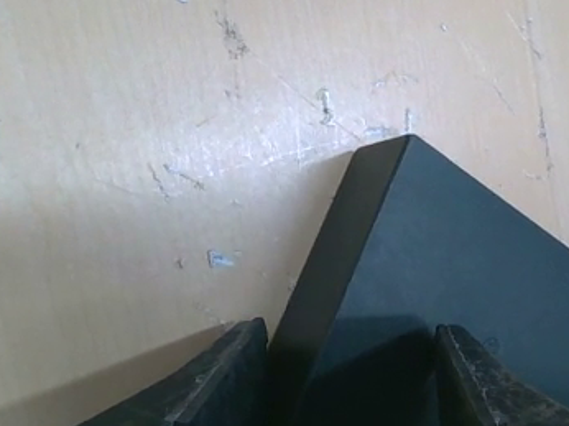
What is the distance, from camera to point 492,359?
0.365ft

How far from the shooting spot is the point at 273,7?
0.530 feet

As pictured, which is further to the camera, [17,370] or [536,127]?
[536,127]

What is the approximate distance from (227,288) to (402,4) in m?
0.091

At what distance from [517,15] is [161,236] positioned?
129 millimetres

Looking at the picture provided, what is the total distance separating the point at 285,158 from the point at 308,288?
0.032 metres

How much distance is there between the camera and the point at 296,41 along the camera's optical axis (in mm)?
164

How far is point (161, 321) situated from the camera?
0.145 m

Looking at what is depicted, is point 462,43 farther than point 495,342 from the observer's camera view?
Yes

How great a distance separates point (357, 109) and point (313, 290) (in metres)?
0.051

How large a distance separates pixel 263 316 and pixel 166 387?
2.05 inches

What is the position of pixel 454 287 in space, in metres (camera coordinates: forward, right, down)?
(0.147, 0.040, 0.017)

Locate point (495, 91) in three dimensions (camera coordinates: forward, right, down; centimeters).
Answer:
(19.1, 6.4, -3.7)

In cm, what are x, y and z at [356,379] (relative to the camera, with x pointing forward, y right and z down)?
(13.6, 1.5, 3.6)

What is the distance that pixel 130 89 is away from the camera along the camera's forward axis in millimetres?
146

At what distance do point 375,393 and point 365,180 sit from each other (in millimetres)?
50

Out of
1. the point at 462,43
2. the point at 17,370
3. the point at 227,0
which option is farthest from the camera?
the point at 462,43

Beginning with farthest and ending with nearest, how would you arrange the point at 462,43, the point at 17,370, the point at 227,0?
the point at 462,43
the point at 227,0
the point at 17,370

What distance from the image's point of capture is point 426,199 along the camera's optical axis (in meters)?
0.146

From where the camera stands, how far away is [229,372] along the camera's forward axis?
11.6cm

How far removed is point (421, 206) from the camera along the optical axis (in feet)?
0.476

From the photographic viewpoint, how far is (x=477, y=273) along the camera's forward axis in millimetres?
150

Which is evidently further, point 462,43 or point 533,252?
point 462,43
